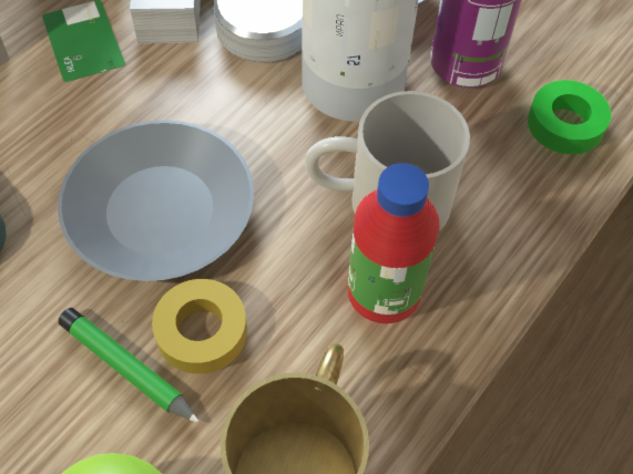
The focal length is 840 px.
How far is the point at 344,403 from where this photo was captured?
0.489 metres

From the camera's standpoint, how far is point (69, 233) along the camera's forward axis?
607 mm

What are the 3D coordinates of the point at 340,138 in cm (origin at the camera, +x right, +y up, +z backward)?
(1.7, 6.9, -58.9)

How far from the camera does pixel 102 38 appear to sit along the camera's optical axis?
73.6 centimetres

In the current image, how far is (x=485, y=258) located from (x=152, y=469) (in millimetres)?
286

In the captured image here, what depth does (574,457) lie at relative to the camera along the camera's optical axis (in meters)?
1.271

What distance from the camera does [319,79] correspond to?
66.7 centimetres

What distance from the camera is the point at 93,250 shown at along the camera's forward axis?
605mm

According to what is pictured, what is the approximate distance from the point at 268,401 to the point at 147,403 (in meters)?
0.099

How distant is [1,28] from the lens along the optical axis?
0.742m

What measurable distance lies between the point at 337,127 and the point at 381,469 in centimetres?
28.2

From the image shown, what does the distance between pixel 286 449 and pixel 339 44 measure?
11.52 inches

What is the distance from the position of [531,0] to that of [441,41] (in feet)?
0.465

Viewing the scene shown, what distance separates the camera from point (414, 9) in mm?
620

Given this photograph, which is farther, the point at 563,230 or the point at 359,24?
the point at 563,230

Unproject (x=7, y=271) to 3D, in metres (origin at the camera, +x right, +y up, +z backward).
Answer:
(-0.226, -0.025, -0.613)

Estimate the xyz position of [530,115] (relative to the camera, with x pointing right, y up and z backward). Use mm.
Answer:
(174, 99, -686)

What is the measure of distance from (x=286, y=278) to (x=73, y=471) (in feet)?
0.683

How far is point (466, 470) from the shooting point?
49.54 inches
